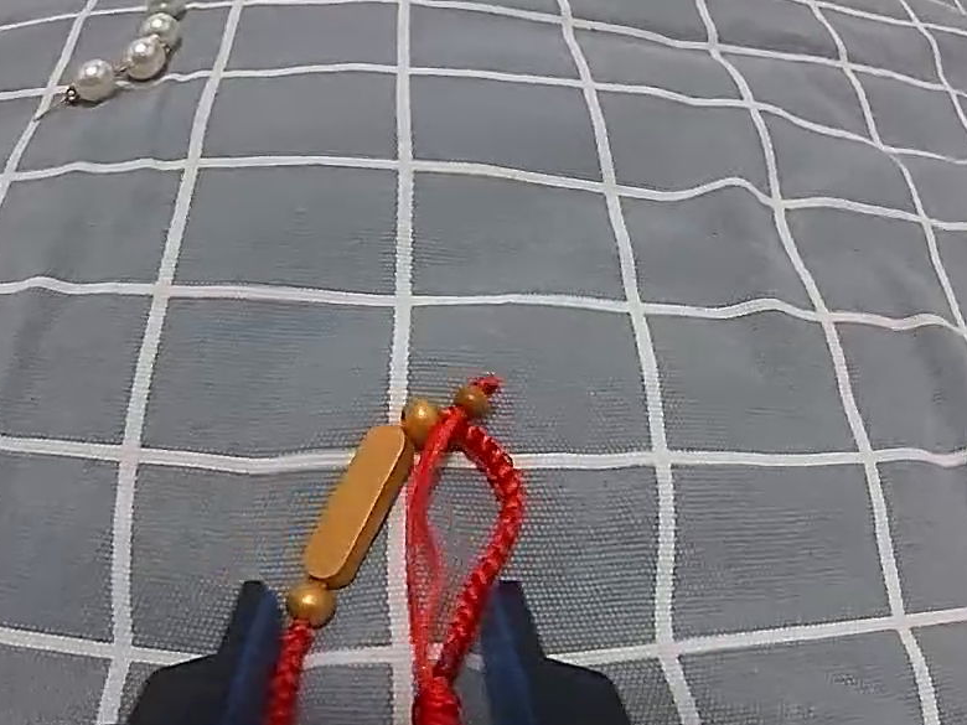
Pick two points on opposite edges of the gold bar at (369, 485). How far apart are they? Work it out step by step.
True size ≈ 3.1 cm
Edges: (319, 582), (400, 425)
Size in pixels = √((400 - 319)² + (582 - 425)²) = 177 px
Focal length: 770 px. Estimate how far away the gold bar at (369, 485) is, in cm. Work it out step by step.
Depth = focal length × true size / size in pixels = 770 × 3.1 / 177 = 13.5 cm
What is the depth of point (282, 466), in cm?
13.4
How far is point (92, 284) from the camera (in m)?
0.151
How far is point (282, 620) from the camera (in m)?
0.108
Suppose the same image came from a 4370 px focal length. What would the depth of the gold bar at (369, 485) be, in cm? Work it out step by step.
Depth = focal length × true size / size in pixels = 4370 × 3.1 / 177 = 76.5 cm
